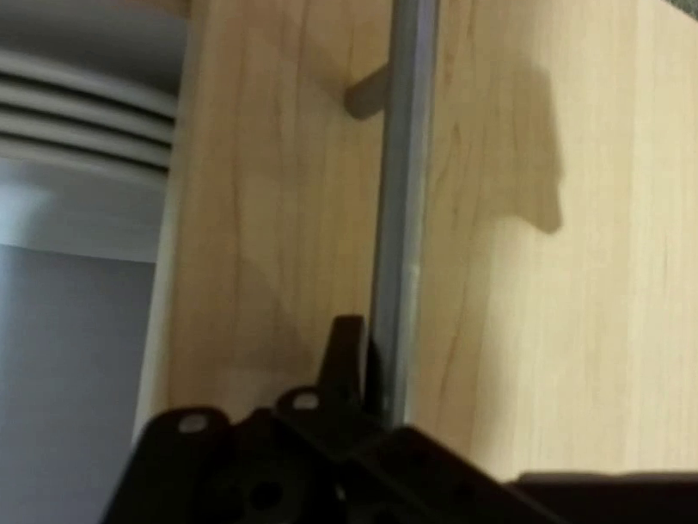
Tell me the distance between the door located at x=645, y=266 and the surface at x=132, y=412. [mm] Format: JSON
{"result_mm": 327}
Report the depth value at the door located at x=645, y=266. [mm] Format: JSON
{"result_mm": 243}
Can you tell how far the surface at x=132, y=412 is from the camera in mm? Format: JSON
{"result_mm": 422}
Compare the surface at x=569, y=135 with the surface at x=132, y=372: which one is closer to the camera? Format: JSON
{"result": "surface at x=569, y=135"}
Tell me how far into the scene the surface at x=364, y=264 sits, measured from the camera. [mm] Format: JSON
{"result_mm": 184}
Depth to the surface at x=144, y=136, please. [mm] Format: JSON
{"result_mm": 206}
